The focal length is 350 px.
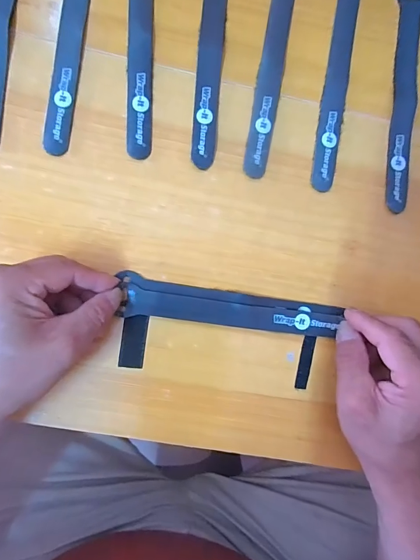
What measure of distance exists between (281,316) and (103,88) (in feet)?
0.76

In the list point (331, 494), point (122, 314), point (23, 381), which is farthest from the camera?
point (331, 494)

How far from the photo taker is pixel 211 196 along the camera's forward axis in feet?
0.95

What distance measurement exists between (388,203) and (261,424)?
8.53 inches

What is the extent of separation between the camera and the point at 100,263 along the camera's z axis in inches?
10.94

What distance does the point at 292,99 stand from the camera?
0.30 metres

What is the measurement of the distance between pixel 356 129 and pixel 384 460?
260mm

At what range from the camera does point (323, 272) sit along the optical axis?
0.967 feet

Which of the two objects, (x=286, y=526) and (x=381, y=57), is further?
(x=286, y=526)

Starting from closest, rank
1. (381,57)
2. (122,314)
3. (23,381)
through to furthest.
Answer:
(23,381) → (122,314) → (381,57)

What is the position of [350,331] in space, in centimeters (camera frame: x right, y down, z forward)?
(11.2, 4.2, 27.3)

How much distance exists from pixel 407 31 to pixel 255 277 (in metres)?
0.25

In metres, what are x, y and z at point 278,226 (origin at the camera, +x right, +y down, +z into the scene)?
(0.057, -0.044, 0.291)

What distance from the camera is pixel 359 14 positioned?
1.001ft

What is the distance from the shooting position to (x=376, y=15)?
307 millimetres

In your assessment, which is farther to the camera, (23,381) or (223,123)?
(223,123)

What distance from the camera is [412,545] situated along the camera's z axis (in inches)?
9.61

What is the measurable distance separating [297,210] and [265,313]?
9.0 centimetres

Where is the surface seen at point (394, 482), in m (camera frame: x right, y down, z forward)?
(0.131, 0.144, 0.240)

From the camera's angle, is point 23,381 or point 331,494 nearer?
point 23,381

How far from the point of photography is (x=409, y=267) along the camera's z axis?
30.0 cm

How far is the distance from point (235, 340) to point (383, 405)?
0.381ft

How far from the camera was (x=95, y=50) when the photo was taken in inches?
11.24
